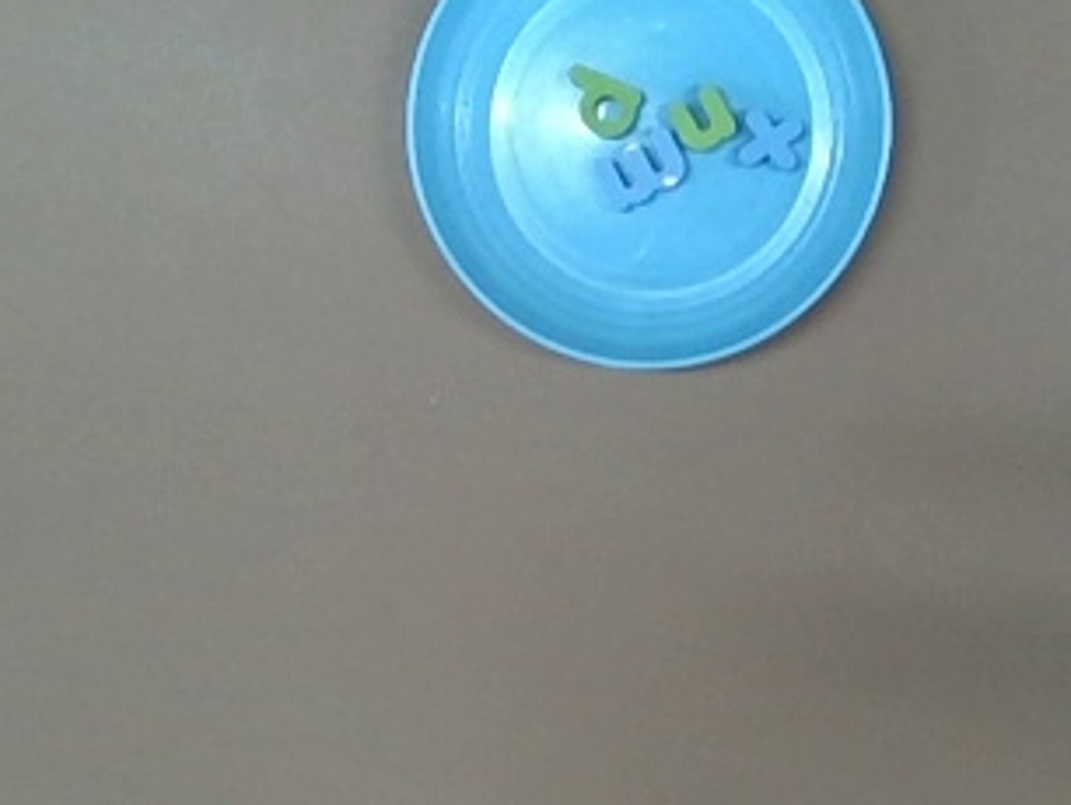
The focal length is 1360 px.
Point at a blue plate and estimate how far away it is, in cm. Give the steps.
Pixel: (652, 85)
Endpoints: (407, 122), (890, 122)
Span in pixels = 890 − 407 = 483 px
Physical span ≈ 19.9 cm
Distance = focal length × physical span ÷ span in pixels = 1360 × 19.9 ÷ 483 = 56.0 cm
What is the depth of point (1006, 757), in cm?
60.8
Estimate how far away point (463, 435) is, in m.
0.602
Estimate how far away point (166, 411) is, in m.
0.608
